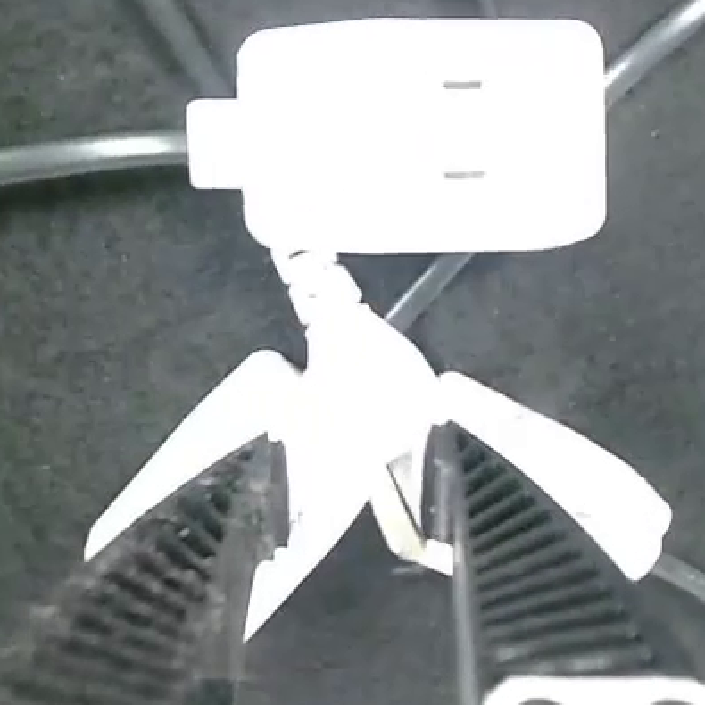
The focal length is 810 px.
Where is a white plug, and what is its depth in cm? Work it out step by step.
Pixel: (373, 138)
Edge pixels: (188, 136), (604, 136)
Span in pixels = 604 - 188 = 416 px
True span ≈ 5.7 cm
Depth = focal length × true span / span in pixels = 810 × 5.7 / 416 = 11.1 cm
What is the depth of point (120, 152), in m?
0.124
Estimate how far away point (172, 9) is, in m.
0.119
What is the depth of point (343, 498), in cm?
12.8
